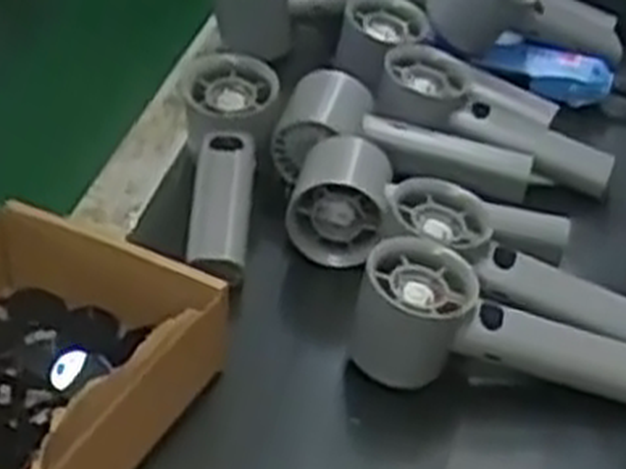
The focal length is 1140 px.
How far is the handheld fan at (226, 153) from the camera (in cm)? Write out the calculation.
Edges: (237, 53), (217, 275)
Physical span ≈ 13.1 cm
Apparent span = √((237 − 217)² + (275 − 53)²) = 223 px
Distance = focal length × physical span / apparent span = 1140 × 13.1 / 223 = 67.0 cm
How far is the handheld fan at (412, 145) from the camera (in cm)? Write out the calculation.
Edges: (271, 137), (531, 159)
Physical span ≈ 16.2 cm
Apparent span = √((531 − 271)² + (159 − 137)²) = 261 px
Distance = focal length × physical span / apparent span = 1140 × 16.2 / 261 = 70.8 cm
